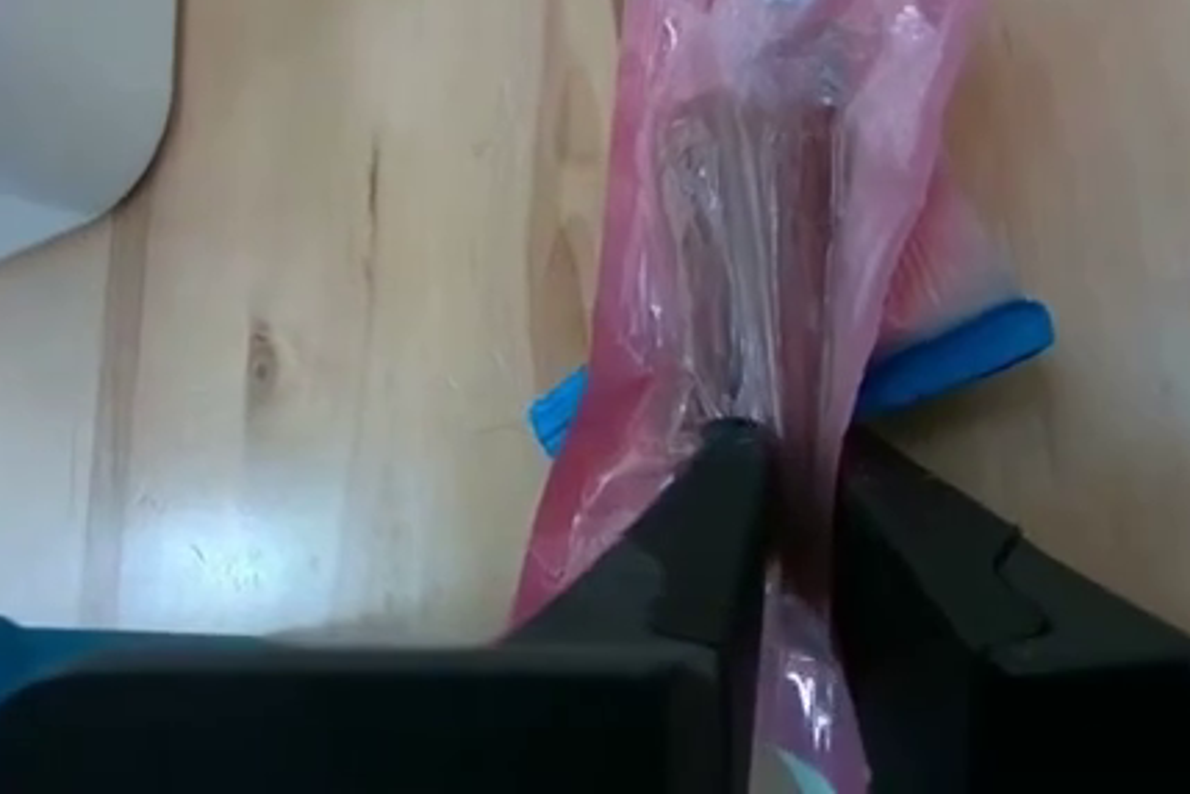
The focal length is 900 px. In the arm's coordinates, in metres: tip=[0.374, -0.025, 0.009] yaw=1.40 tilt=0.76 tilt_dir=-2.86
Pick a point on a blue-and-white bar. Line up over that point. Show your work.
Blue-and-white bar: at (952, 359)
Going straight down, the gripper lands at: (830, 474)
Gap right in the picture ~ 0.020 m
Gap up in the picture ~ 0.010 m
Picture right, in the arm's axes = (cos(yaw), sin(yaw)) = (cos(1.40), sin(1.40)) = (0.170, 0.985)
Picture up, in the arm's axes = (-sin(yaw), cos(yaw)) = (-0.985, 0.170)
Move = gap right * picture right + gap up * picture up = 0.020 * (0.170, 0.985) + 0.010 * (-0.985, 0.170) = (-0.006, 0.021) m
Goal = tip + move = (0.374, -0.025) + (-0.006, 0.021) = (0.368, -0.004) m
Length of the move = sqrt((-0.006)**2 + 0.021**2) = 0.022 m
Lined up to begin with (within 0.02 m)? 0.022 >= 0.02, so no
